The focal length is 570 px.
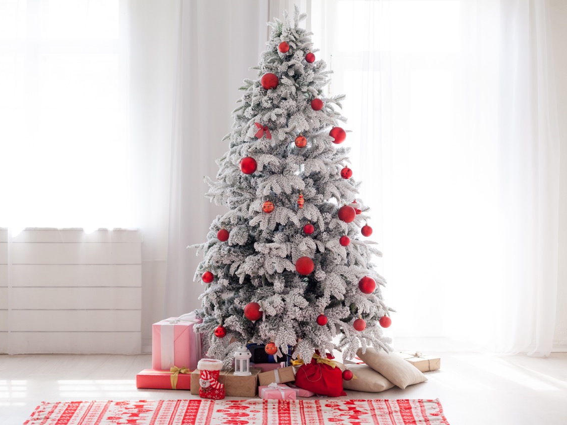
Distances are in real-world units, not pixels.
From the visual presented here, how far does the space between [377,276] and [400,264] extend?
819 mm

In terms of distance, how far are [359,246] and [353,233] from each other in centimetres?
8

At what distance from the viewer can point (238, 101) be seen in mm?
2947

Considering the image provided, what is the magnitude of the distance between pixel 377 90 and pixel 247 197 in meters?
1.24

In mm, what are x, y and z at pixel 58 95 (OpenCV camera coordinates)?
(-1429, -740, 3602)

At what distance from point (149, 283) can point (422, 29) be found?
242cm

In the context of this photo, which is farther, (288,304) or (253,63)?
(253,63)

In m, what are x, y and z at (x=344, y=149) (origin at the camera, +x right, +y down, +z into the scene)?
(0.32, -0.33, 2.92)

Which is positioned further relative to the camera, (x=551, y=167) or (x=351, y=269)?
(x=551, y=167)

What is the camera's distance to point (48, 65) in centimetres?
360

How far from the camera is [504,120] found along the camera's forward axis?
356 centimetres

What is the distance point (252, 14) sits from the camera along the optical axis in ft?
11.6

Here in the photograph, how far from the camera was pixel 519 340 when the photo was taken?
11.6ft

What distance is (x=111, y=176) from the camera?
142 inches

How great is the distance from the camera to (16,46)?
357cm

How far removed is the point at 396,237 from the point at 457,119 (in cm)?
86

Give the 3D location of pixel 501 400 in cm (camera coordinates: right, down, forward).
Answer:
(105, 90, 271)

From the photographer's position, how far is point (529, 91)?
3513mm

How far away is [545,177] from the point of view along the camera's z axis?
3522 millimetres

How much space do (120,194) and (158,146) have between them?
1.28 feet

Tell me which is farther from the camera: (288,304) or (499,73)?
(499,73)
